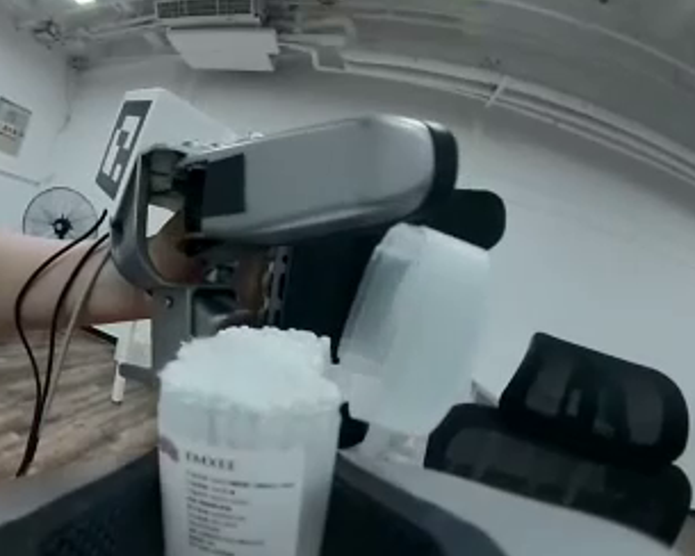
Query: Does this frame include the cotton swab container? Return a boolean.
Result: true
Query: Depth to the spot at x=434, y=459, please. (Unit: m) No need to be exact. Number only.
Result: 0.5
